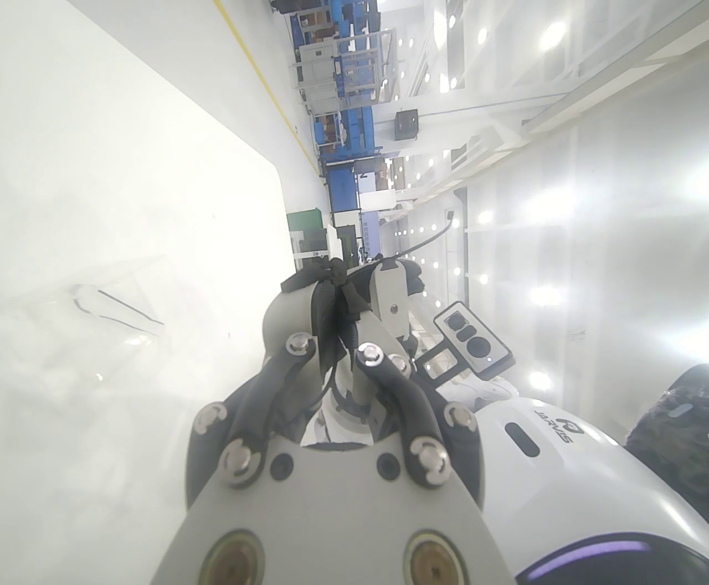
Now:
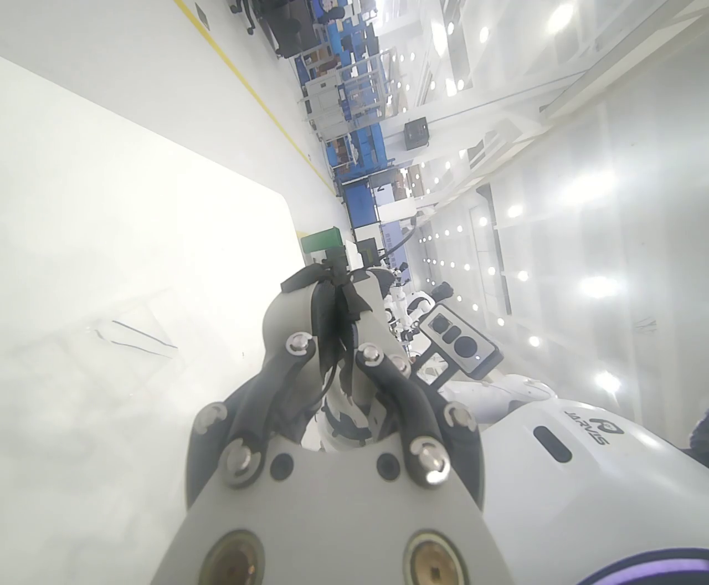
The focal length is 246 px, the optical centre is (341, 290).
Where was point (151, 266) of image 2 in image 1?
[140, 228]
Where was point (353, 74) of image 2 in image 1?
[350, 48]
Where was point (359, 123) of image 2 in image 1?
[351, 102]
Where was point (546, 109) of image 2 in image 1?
[527, 123]
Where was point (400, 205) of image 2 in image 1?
[380, 196]
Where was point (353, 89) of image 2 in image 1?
[349, 64]
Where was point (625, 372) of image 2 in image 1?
[555, 372]
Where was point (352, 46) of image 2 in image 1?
[353, 17]
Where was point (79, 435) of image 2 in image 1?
[54, 423]
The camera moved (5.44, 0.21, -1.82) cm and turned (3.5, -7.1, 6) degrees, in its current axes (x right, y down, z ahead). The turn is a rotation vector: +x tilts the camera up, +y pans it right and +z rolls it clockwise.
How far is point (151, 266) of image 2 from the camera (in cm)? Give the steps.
Match in image 1: (140, 228)
Lens distortion: small
With the camera's turn undone = (140, 228) rotated by (-3.5, 7.1, -6) degrees = (184, 266)
Disparity in x = 184 - 151 = 33 px
Pixels from centre = 184 - 341 = -157 px
Depth = (focal length * move right - pixels from centre * move ahead) / disparity = (246 * 5.44 - (-157) * (-1.82)) / 33 = (1338.24 - 285.74) / 33 = 1052.5 / 33 = 31.9 cm
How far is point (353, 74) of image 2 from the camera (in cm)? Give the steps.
Match in image 1: (350, 48)
Lens distortion: small
With the camera's turn undone = (350, 48) rotated by (-3.5, 7.1, -6) degrees = (356, 73)
Disparity in x = 356 - 353 = 3 px, too small to triangulate
Depth by eye ~ 421.7 cm
